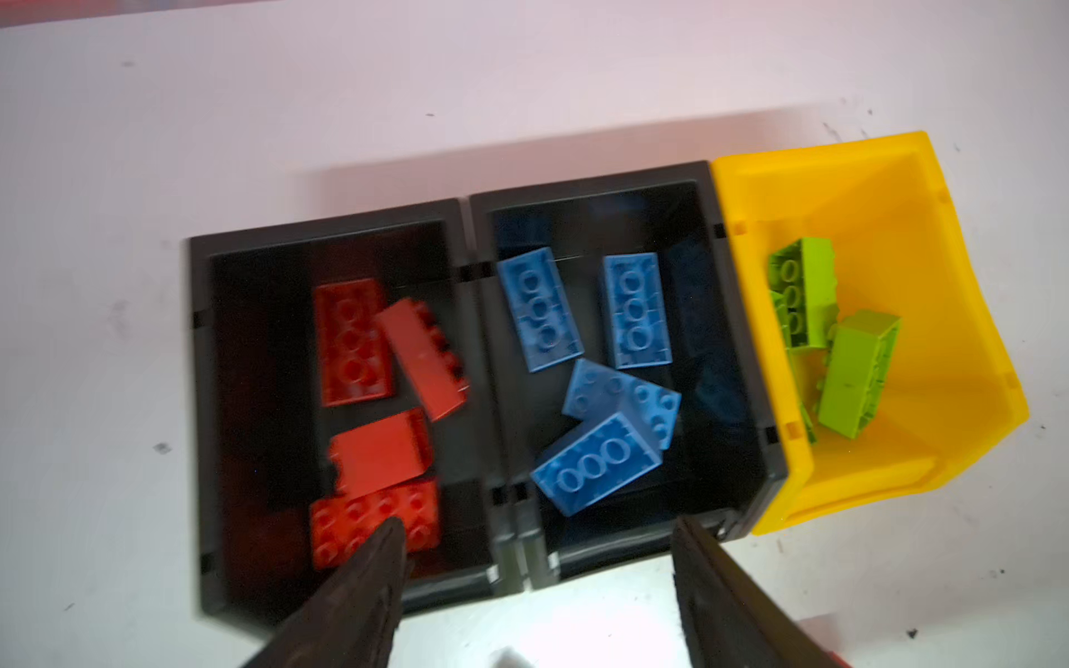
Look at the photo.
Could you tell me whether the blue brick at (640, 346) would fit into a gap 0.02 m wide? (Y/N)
N.
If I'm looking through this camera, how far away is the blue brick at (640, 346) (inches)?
8.8 in.
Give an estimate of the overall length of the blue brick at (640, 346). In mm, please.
It comes to about 64 mm.
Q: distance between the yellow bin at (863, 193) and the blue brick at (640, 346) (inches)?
Estimated: 6.1 in.
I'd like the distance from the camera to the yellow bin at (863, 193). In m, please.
0.221 m.
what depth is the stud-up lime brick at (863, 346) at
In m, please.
Its depth is about 0.203 m.
